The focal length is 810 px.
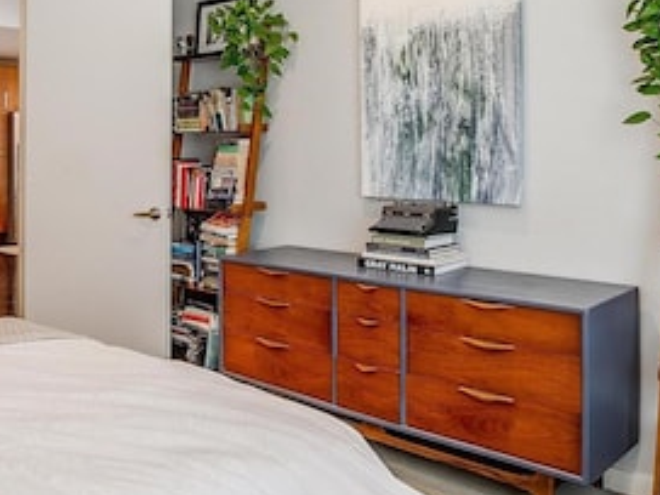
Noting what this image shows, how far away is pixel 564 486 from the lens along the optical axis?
296 centimetres

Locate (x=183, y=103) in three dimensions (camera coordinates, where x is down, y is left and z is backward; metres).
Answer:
(-0.70, 0.72, -3.84)

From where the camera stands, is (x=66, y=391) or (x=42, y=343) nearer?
(x=66, y=391)

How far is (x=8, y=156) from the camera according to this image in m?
7.68

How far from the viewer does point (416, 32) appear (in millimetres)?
3165

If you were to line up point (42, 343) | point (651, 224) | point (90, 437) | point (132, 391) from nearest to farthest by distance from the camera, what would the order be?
point (90, 437) → point (132, 391) → point (42, 343) → point (651, 224)

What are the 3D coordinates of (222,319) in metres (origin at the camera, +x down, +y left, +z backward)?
(0.29, 0.46, -3.40)

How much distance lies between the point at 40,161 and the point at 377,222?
5.26ft

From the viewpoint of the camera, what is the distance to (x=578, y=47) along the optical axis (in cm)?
282

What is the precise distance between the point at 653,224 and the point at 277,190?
1.62 m

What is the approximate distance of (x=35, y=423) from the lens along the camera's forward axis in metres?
1.58

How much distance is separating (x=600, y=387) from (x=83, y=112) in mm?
2417

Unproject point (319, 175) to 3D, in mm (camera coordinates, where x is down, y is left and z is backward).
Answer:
(-322, 56, -3590)

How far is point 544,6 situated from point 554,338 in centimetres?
116

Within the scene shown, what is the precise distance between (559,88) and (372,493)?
1774mm

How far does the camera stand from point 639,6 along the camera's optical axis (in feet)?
8.57

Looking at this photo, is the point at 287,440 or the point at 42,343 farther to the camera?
the point at 42,343

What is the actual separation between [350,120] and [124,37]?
3.64 ft

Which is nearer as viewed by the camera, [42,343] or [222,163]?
[42,343]

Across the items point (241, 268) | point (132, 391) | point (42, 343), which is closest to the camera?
point (132, 391)

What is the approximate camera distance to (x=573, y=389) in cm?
252

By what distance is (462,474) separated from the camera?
3079 mm

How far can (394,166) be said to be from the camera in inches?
130
